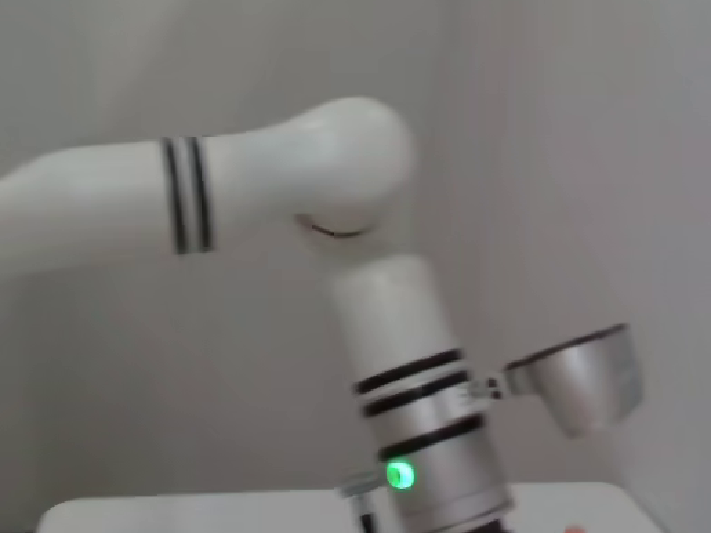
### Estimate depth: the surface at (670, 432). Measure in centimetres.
Approximately 80.2 cm

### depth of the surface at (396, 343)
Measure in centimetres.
Approximately 49.0 cm

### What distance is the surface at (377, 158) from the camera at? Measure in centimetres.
Approximately 46.7 cm

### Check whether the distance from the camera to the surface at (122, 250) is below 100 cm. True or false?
True

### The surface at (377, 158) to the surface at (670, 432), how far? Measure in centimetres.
Approximately 49.8 cm

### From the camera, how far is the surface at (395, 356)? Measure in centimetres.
Approximately 48.7 cm

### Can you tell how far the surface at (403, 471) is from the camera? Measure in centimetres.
Approximately 47.3 cm

